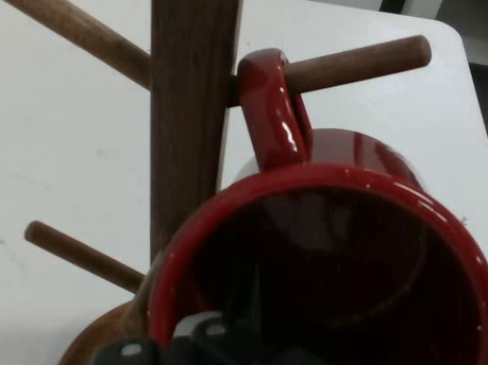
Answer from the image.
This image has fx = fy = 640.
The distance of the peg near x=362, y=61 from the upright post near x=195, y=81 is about 0.05 metres.
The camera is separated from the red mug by 0.25 metres.
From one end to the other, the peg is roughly 0.04 metres.
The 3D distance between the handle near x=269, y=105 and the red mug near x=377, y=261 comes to 0.09 metres.
